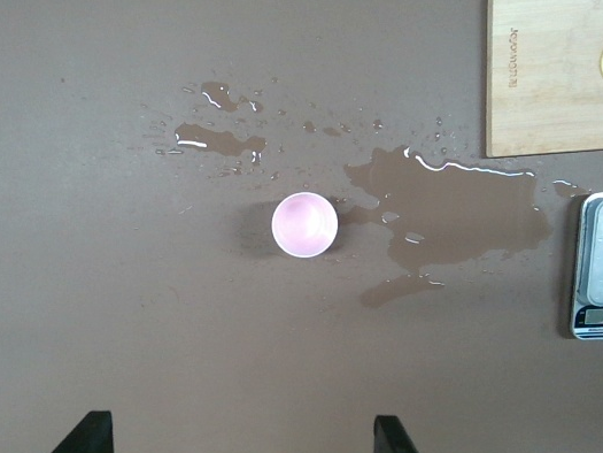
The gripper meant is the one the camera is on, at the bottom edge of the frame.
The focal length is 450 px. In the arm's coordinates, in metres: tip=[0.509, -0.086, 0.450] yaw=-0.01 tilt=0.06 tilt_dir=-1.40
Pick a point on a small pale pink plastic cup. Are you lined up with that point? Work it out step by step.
Small pale pink plastic cup: at (306, 220)
Spot straight below the gripper: (261, 268)
Error right in the image ~ 0.057 m
Error up in the image ~ 0.067 m
Image right, in the arm's axes = (cos(yaw), sin(yaw)) = (cos(-0.01), sin(-0.01)) = (1.000, -0.010)
Image up, in the arm's axes = (-sin(yaw), cos(yaw)) = (0.010, 1.000)
Move = error right * image right + error up * image up = 0.057 * (1.000, -0.010) + 0.067 * (0.010, 1.000) = (0.058, 0.066) m
Goal = tip + move = (0.509, -0.086) + (0.058, 0.066) = (0.567, -0.020) m
Length of the move = sqrt(0.058**2 + 0.066**2) = 0.088 m
Lined up (within 0.02 m)? 0.088 >= 0.02, so no
